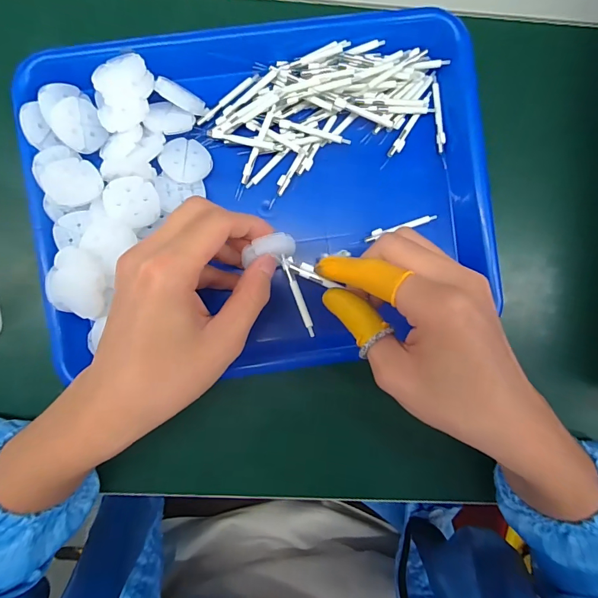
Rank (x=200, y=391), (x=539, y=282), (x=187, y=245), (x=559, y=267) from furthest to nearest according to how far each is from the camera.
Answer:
(x=559, y=267), (x=539, y=282), (x=200, y=391), (x=187, y=245)

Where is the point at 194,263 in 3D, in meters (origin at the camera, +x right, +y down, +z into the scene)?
(-0.054, -0.018, 0.198)

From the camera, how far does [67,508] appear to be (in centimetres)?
26.7

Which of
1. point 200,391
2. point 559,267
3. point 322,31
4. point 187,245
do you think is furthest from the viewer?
point 559,267

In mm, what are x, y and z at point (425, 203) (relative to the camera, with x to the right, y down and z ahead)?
(100, -75, 305)

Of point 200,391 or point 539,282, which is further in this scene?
point 539,282

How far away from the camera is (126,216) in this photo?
0.26 m

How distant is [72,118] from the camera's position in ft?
0.88

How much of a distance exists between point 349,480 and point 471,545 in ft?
0.48

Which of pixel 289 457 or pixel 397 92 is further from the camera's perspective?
pixel 289 457

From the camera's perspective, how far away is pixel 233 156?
293mm

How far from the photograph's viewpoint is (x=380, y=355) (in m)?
0.22

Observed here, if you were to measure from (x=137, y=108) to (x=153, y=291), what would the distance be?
155 mm

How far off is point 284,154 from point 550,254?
283 mm

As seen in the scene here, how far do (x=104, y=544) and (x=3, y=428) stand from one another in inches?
6.24

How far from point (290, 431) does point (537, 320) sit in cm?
22.7

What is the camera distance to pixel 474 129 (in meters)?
0.29

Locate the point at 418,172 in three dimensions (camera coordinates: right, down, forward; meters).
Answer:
(0.093, -0.100, 0.303)

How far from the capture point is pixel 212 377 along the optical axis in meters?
0.23

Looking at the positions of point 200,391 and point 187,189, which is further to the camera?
point 187,189

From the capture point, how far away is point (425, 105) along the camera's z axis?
296 millimetres

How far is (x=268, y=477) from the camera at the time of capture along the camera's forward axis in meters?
0.33

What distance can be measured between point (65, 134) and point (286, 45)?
0.17 m
